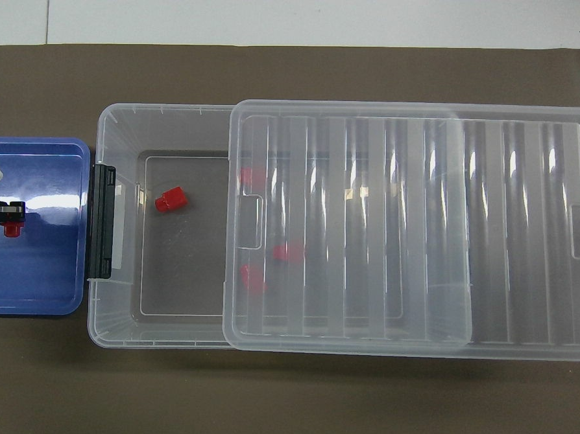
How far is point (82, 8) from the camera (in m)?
0.913
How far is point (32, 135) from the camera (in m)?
0.877
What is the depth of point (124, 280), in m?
0.841
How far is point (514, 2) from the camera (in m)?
0.920
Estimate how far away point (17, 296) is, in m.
0.841
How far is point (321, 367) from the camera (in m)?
0.834
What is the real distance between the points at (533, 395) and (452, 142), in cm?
50.3
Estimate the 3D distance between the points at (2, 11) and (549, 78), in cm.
111.6
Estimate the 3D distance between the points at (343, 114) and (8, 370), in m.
0.744
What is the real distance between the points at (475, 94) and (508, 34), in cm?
15.7
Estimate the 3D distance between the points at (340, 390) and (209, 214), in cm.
41.1
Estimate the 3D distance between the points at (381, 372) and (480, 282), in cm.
26.3
